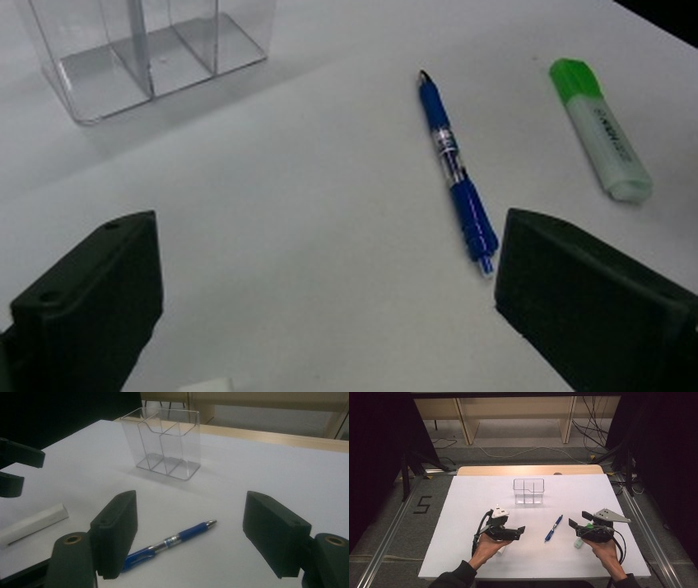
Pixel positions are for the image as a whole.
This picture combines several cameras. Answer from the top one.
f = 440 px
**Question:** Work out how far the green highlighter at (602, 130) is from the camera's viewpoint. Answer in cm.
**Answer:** The green highlighter at (602, 130) is at a depth of 28 cm.

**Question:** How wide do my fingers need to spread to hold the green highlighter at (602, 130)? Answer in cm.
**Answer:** A grasp on the green highlighter at (602, 130) requires a jaw opening of about 3 cm.

